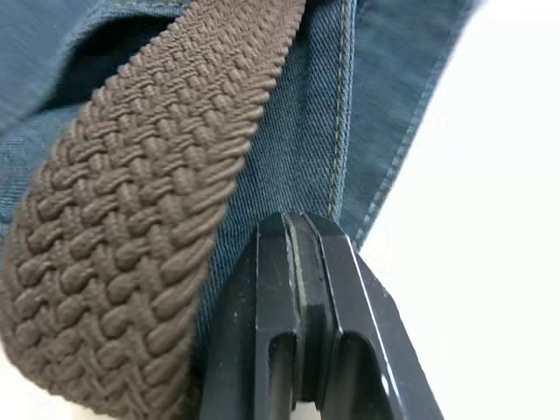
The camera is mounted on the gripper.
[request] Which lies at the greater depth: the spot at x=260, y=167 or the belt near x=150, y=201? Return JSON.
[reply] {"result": "spot at x=260, y=167"}
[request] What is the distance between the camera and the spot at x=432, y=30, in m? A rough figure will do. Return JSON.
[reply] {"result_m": 0.13}
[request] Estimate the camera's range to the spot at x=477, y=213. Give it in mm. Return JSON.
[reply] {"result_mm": 122}
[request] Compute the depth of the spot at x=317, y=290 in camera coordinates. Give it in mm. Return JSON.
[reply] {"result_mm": 62}
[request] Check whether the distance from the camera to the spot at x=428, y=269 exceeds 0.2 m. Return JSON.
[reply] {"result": false}
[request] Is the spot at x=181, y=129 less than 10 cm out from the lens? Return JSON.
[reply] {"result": true}
